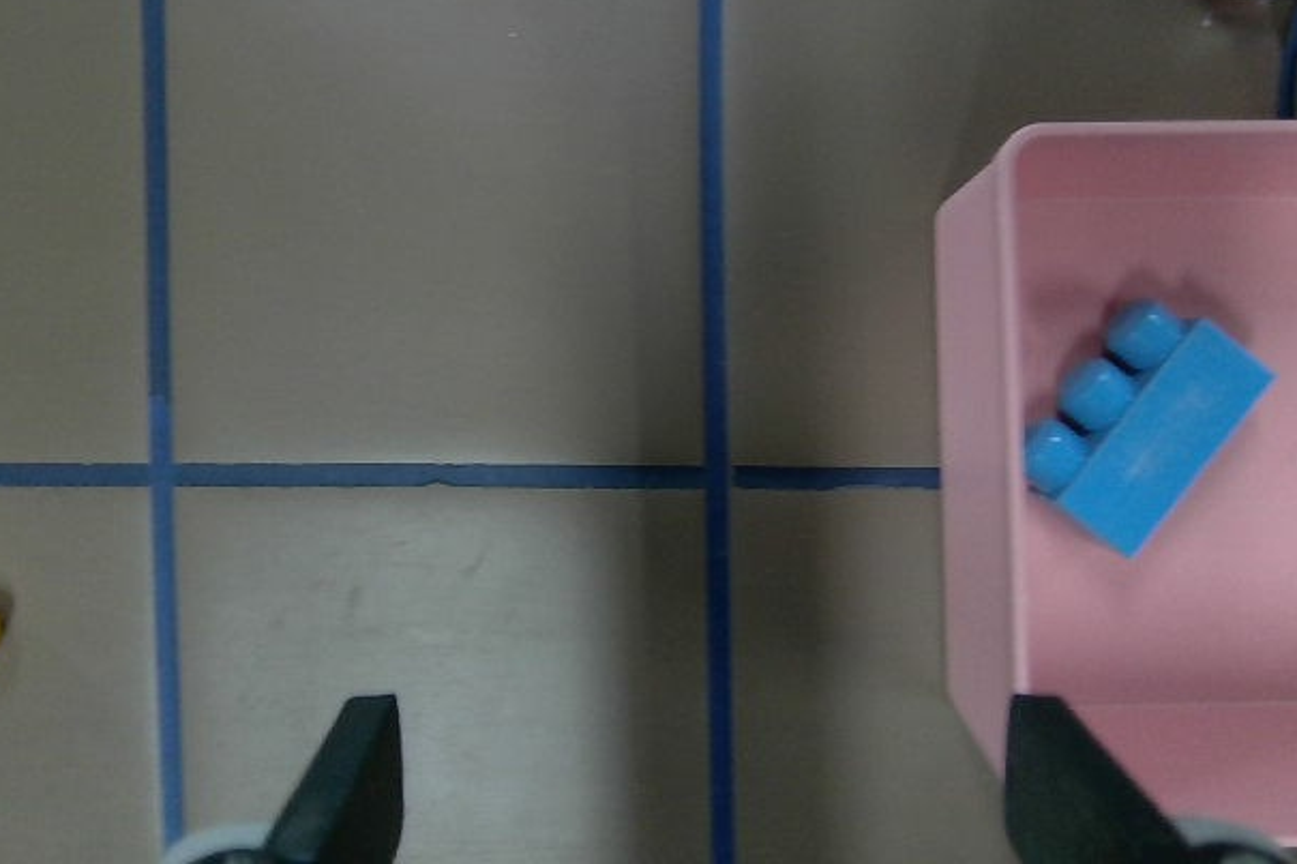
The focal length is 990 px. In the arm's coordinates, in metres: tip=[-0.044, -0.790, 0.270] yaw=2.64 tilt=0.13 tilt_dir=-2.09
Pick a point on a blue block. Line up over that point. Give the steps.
Blue block: pixel (1111, 472)
Where the gripper would land: (667, 492)
Gap right in the image ≈ 0.184 m
Gap up in the image ≈ 0.008 m
Image right, in the arm's axes = (cos(yaw), sin(yaw)) = (cos(2.64), sin(2.64)) = (-0.877, 0.481)
Image up, in the arm's axes = (-sin(yaw), cos(yaw)) = (-0.481, -0.877)
Move = gap right × image right + gap up × image up = 0.184 × (-0.877, 0.481) + 0.008 × (-0.481, -0.877) = (-0.165, 0.081) m
Goal = tip + move = (-0.044, -0.790) + (-0.165, 0.081) = (-0.209, -0.709) m
Distance to move = √((-0.165)² + 0.081²) = 0.184 m
Lined up before the move (within 0.02 m)? 0.184 ≥ 0.02, so no
